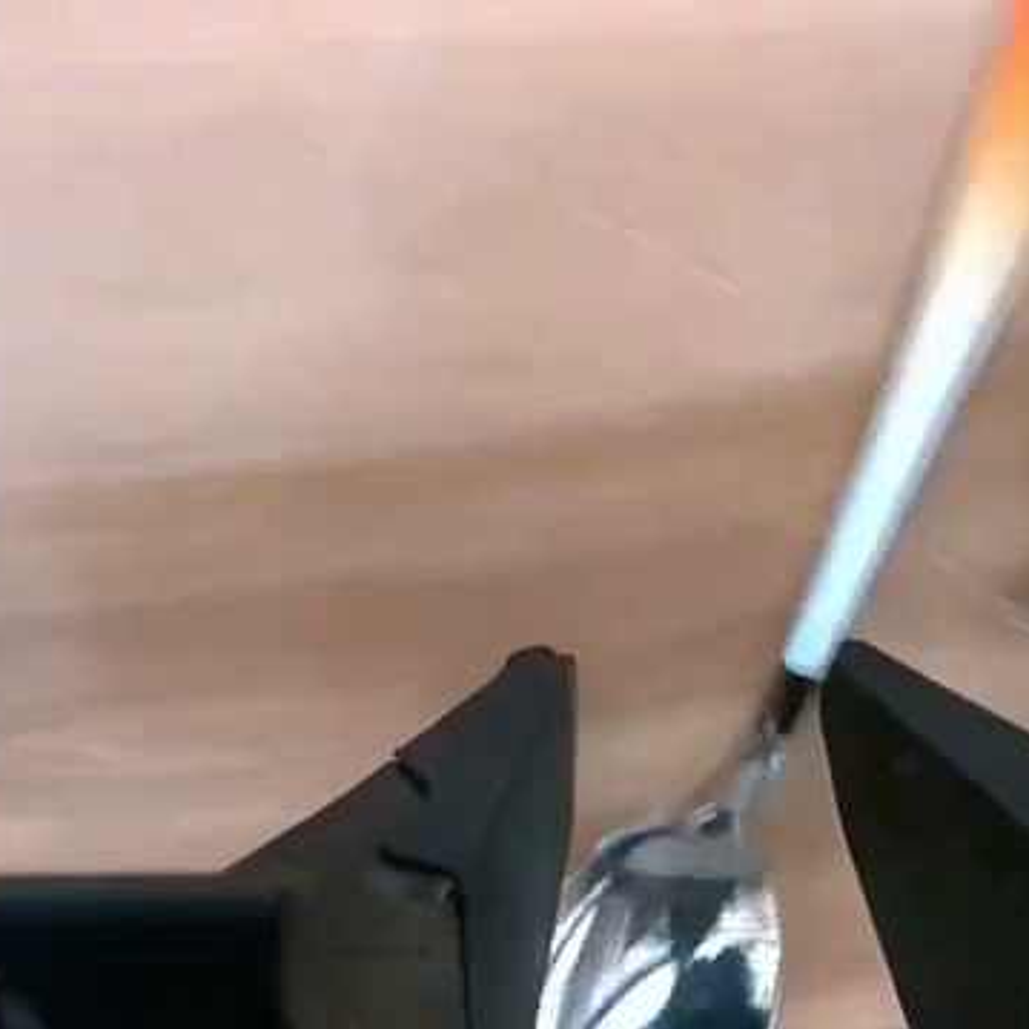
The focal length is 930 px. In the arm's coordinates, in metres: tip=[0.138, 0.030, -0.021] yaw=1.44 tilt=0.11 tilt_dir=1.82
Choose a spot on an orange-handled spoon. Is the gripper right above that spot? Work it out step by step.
Orange-handled spoon: at (867, 517)
Spot straight below the gripper: (707, 676)
Gap right in the picture ≈ 0.016 m
Gap up in the picture ≈ 0.020 m
Picture right, in the arm's axes = (cos(yaw), sin(yaw)) = (cos(1.44), sin(1.44)) = (0.130, 0.991)
Picture up, in the arm's axes = (-sin(yaw), cos(yaw)) = (-0.991, 0.130)
Move = gap right * picture right + gap up * picture up = 0.016 * (0.130, 0.991) + 0.020 * (-0.991, 0.130) = (-0.018, 0.018) m
Goal = tip + move = (0.138, 0.030) + (-0.018, 0.018) = (0.120, 0.048) m
Length of the move = sqrt((-0.018)^2 + 0.018^2) = 0.025 m
Lined up (within 0.02 m)? 0.025 >= 0.02, so no
